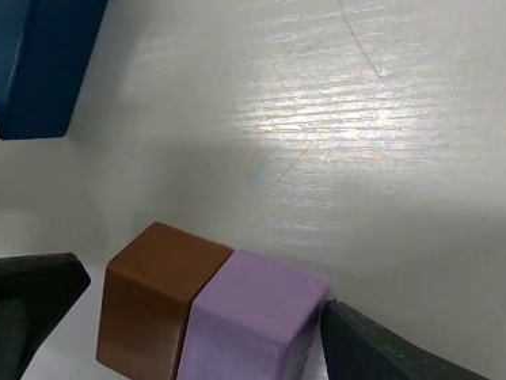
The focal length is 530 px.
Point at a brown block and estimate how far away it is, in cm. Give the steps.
Position in the image: (148, 304)
Edge pixels: (122, 374), (181, 231)
Size in pixels = √((181 - 122)² + (374 - 231)²) = 155 px
Actual size ≈ 4.7 cm
Depth = focal length · actual size / size in pixels = 530 · 4.7 / 155 = 16.1 cm
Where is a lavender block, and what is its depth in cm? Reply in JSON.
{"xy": [253, 348], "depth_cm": 13.6}
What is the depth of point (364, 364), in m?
0.11
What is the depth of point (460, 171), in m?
0.12
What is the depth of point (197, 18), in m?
0.15
